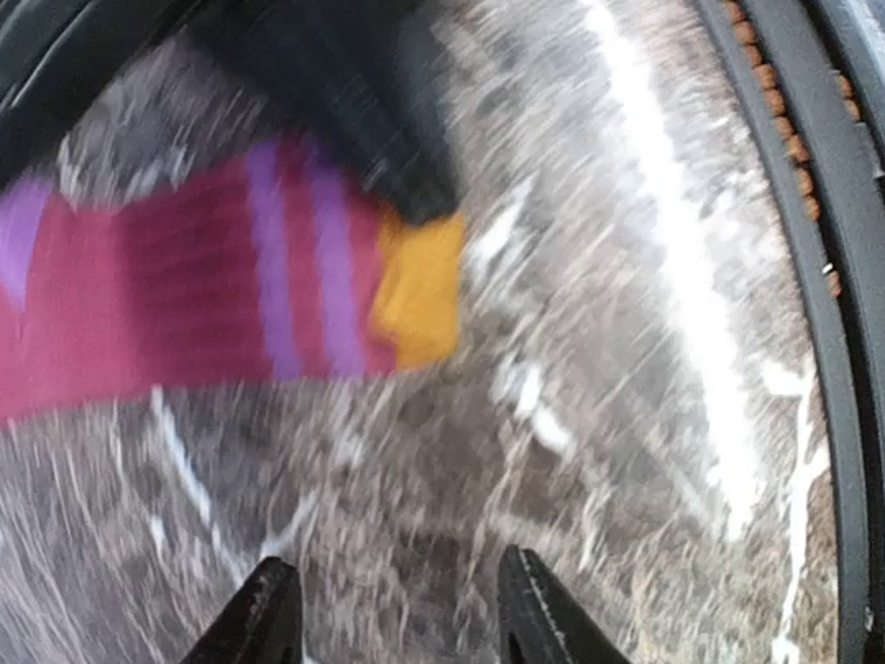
Determine the lateral and vertical displacement of the end effector required to align it with the maroon sock in the gripper frame. In inches, please.
=> left by 1.9 inches, up by 0.8 inches
What is the remaining forward travel for the fingers to reach the maroon sock in inches?
=> 3.6 inches
